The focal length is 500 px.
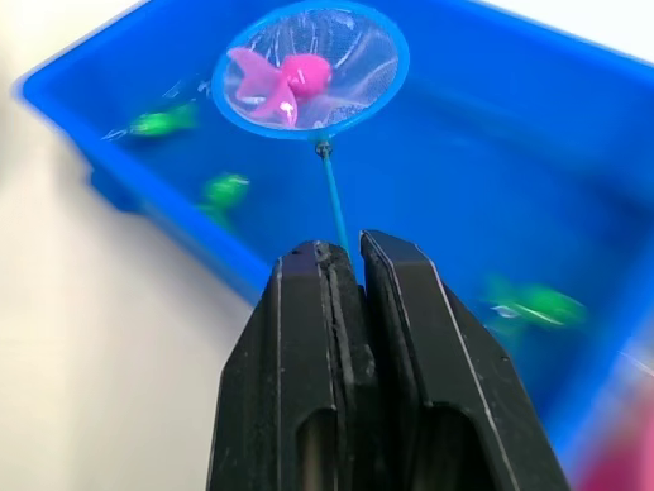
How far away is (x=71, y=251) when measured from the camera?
0.900 ft

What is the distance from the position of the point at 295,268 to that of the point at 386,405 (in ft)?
0.08

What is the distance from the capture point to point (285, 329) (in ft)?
0.21

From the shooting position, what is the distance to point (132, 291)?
0.26 m

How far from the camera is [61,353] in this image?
0.25 metres

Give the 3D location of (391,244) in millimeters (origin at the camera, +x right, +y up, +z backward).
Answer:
(10, 0, -82)

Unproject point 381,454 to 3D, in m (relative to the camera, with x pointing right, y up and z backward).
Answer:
(0.007, -0.026, -0.063)

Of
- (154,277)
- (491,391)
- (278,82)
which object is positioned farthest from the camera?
(154,277)

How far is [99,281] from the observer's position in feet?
0.86

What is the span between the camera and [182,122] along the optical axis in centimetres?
29.6

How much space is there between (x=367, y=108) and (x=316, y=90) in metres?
0.02

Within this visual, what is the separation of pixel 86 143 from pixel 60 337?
10.1 centimetres

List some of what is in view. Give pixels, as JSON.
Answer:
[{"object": "net", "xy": [310, 70]}]

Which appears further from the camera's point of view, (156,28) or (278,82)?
(156,28)

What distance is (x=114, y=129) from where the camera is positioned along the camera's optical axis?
28.3cm

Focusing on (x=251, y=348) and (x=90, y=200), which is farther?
(x=90, y=200)

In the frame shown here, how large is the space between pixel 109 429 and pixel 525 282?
0.653 feet

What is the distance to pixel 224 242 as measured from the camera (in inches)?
7.75
